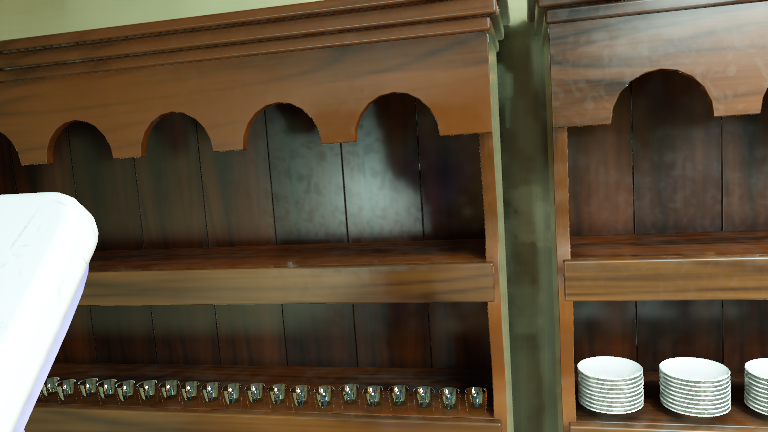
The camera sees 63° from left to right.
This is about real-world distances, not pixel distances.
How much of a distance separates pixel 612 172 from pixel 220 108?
804 mm

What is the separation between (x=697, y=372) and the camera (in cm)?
114.2

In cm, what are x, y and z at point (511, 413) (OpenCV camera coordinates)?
(27.8, 43.0, 136.7)

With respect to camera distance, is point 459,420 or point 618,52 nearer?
point 618,52

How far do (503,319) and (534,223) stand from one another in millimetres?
290

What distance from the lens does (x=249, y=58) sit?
3.802 ft

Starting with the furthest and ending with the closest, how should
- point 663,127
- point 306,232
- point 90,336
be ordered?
point 90,336 → point 306,232 → point 663,127

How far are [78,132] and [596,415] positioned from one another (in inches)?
53.75

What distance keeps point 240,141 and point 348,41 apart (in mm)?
278

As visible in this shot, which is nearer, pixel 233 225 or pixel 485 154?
pixel 485 154

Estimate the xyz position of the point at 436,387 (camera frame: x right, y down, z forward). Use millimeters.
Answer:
(112, 366, 1338)

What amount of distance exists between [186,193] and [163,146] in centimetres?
12.7

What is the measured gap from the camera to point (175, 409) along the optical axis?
4.320 ft

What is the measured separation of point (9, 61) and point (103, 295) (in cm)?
50.4

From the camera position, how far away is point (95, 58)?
1.22 m

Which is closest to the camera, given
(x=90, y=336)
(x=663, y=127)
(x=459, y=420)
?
(x=459, y=420)

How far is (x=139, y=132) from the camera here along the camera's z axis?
1.23m

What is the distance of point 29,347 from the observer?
1.005 ft

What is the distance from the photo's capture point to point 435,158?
1.39 meters

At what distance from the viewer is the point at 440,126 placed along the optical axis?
1.10 m

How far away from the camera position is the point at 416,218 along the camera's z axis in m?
1.42

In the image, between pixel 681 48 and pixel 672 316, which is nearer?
pixel 681 48

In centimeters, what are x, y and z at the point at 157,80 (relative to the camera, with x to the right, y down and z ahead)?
(-43.5, -26.0, 120.6)
